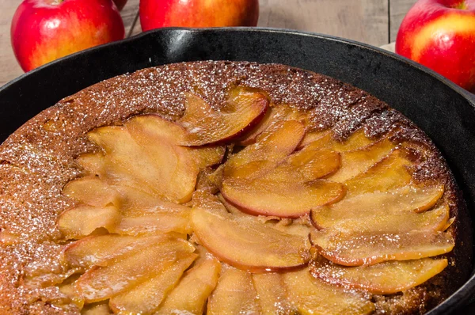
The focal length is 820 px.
Compute the real length of the caramelized apple slice located at (x=380, y=245). In centimetres, please. Leave out the unit.
6.8
What's the range from the camera to the caramelized apple slice located at (x=380, y=245), in centimetres? Leave out the unit.
39.5
